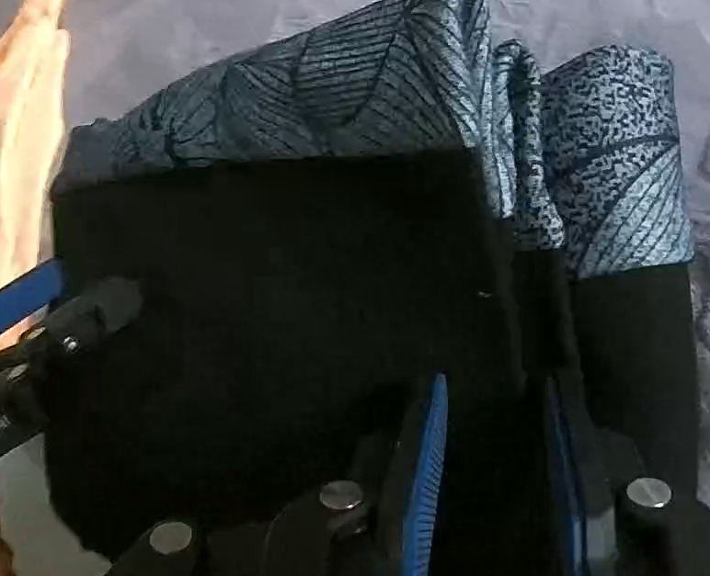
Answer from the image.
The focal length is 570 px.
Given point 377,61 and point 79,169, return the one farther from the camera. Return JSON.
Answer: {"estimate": "point 79,169"}
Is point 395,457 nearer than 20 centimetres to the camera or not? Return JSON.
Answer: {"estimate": true}
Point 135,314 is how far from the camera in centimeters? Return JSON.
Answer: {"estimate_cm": 20.5}
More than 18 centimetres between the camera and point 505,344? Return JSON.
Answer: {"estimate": false}
